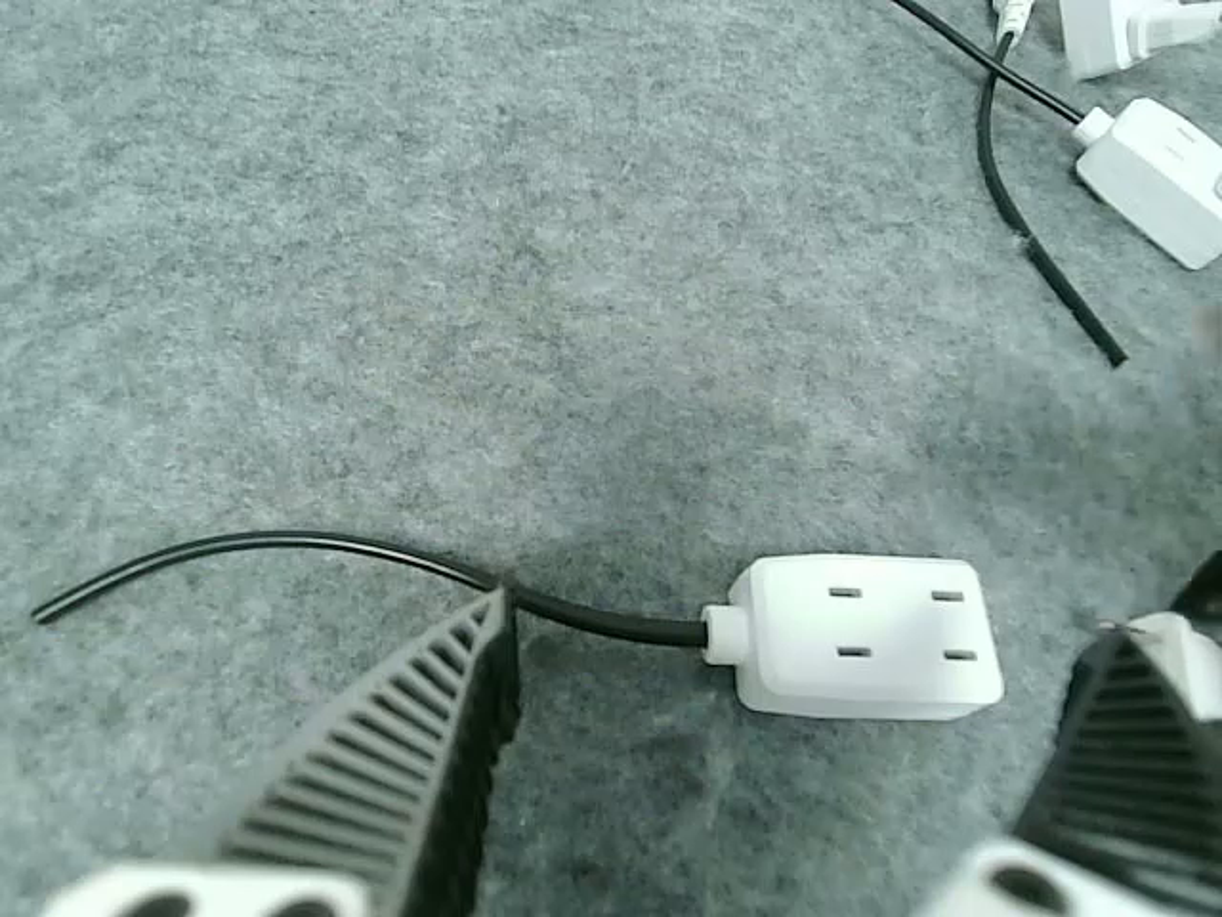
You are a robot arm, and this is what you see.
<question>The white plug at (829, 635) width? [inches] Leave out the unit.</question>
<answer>1.2</answer>
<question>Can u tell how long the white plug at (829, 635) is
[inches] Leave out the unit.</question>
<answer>2.2</answer>
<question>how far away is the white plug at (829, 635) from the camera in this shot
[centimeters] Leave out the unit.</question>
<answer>16.6</answer>
